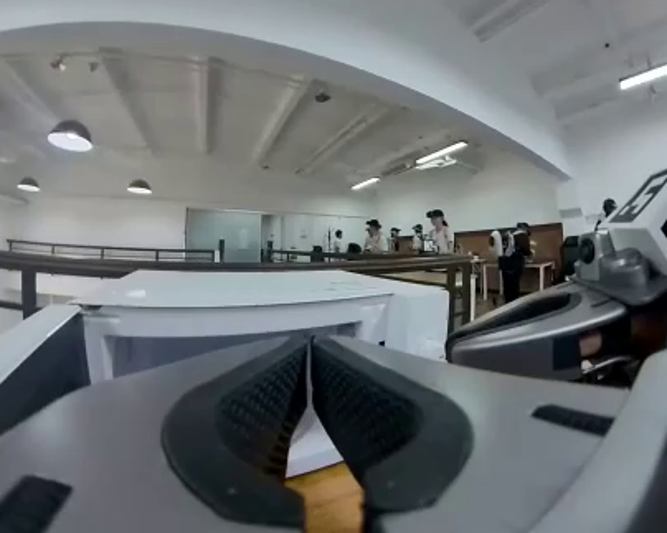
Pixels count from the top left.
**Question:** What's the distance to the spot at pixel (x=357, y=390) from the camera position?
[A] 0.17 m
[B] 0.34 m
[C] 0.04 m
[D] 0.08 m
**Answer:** D

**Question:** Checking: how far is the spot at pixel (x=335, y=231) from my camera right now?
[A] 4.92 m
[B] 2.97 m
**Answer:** A

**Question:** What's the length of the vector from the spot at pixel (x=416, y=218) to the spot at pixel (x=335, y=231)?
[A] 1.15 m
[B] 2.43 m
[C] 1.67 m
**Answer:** C

